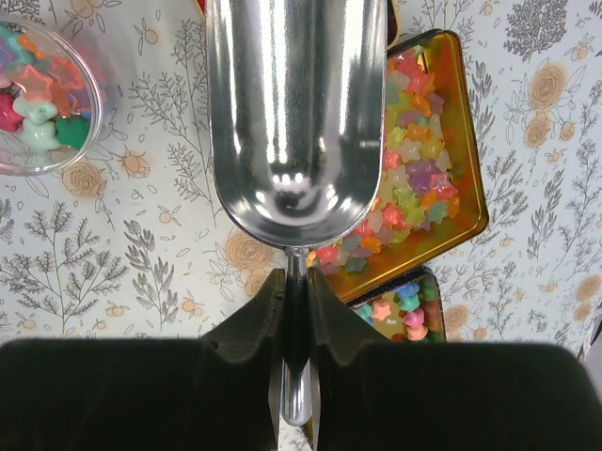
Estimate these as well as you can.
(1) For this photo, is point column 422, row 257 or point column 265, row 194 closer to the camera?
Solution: point column 265, row 194
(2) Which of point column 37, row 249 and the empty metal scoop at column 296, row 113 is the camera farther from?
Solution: point column 37, row 249
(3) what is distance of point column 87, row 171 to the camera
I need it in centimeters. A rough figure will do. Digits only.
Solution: 27
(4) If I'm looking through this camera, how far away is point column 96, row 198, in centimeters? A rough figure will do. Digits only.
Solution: 28
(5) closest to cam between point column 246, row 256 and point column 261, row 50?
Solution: point column 261, row 50
